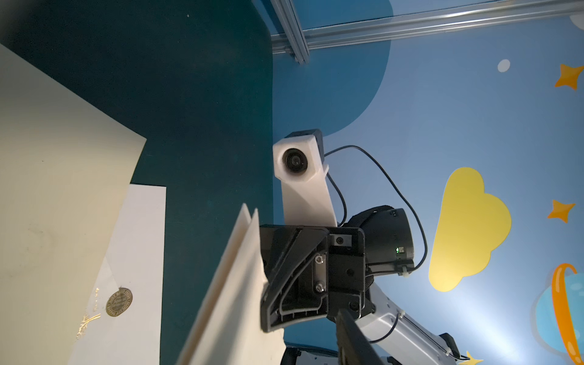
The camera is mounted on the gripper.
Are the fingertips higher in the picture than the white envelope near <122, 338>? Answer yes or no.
Yes

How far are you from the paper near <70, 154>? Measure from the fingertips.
20.4 centimeters

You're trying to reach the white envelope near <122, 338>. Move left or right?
Left

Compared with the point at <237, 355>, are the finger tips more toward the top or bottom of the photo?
Top

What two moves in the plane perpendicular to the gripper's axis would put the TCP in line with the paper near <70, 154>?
Left: 17.4 centimeters, up: 4.3 centimeters

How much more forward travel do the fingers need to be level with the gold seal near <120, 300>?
7.7 centimeters

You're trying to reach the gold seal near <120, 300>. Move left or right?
Left

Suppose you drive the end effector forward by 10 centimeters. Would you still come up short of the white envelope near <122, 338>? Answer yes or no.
No

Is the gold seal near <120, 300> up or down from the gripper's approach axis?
Down

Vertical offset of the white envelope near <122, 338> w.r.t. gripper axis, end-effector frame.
Down: 12.9 centimeters

